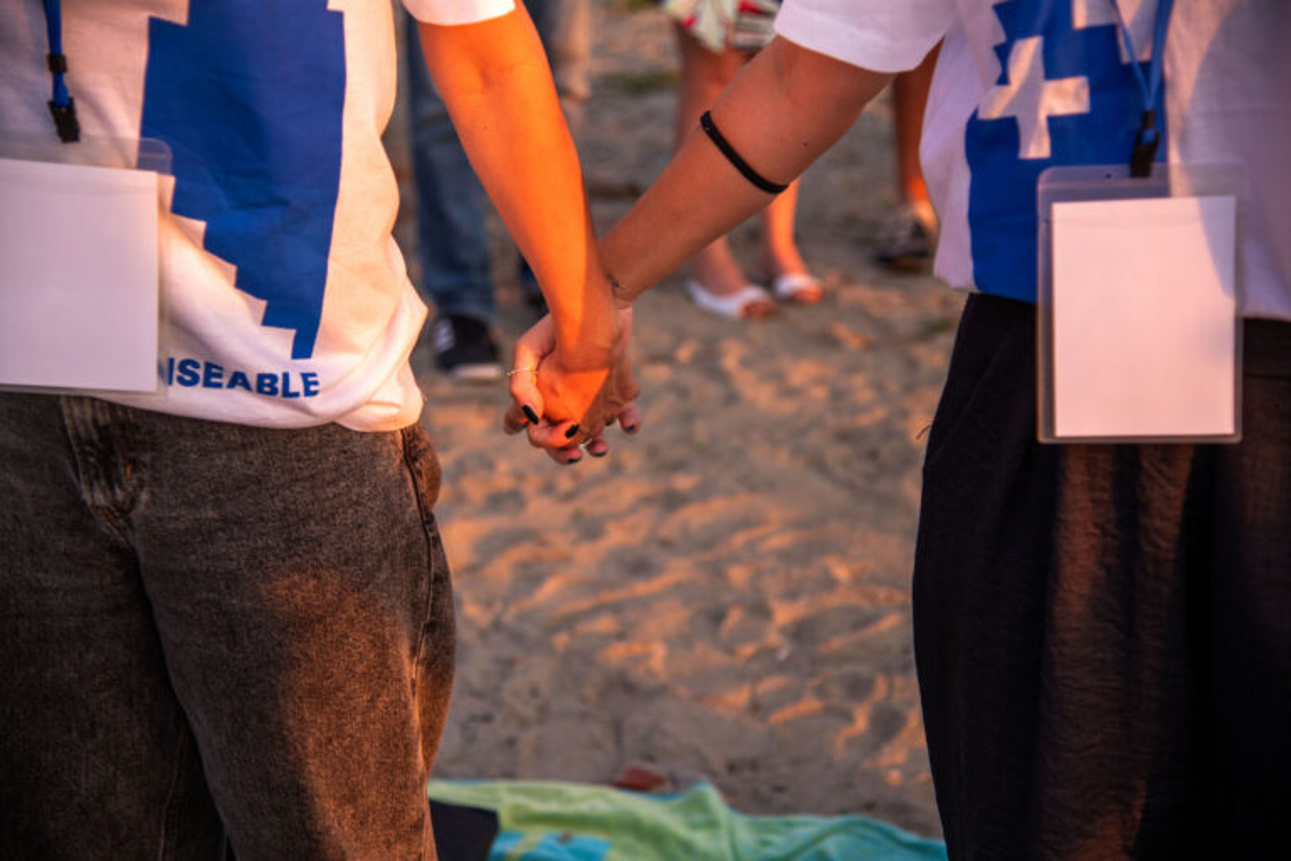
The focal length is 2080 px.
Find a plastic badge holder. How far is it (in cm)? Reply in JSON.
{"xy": [1135, 322], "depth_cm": 117.9}
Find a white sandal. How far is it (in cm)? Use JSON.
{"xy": [732, 301], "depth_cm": 357.2}
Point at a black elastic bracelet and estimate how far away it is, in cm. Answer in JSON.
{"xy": [737, 157], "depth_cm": 142.6}
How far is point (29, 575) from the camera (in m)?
1.301
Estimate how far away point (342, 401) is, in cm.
129.2
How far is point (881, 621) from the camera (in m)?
2.467
